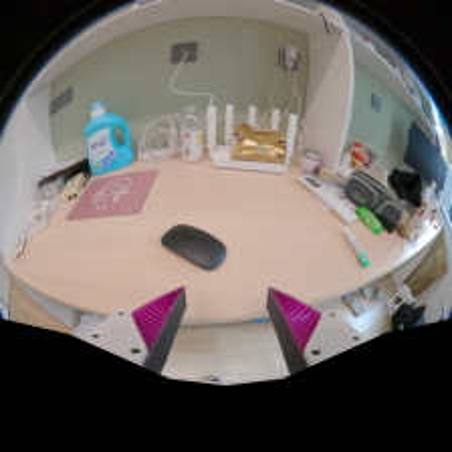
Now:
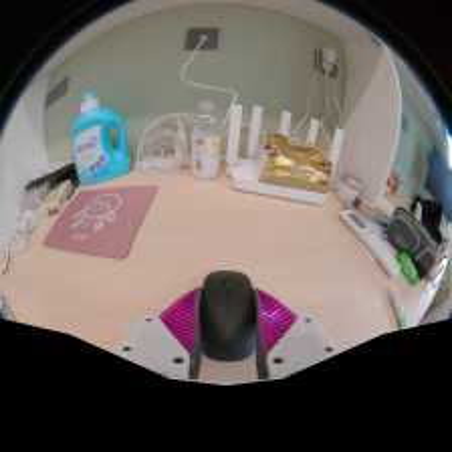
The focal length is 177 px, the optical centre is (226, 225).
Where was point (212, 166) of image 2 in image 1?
[197, 152]
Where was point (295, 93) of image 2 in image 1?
[262, 90]
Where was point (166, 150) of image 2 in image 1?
[162, 143]
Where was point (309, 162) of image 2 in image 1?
[269, 142]
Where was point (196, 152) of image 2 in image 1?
[185, 143]
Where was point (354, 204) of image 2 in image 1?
[313, 172]
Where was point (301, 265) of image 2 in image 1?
[259, 209]
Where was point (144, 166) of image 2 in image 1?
[145, 157]
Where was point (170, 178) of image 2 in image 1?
[166, 164]
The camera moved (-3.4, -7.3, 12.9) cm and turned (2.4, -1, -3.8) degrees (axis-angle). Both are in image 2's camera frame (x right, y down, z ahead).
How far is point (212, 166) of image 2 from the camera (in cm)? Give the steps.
Match in image 1: (197, 152)
Lens distortion: too large to triangulate
Depth by eye ≈ 38.8 cm
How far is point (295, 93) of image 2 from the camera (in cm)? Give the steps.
Match in image 1: (262, 90)
Lens distortion: too large to triangulate
Depth by eye ≈ 37.7 cm
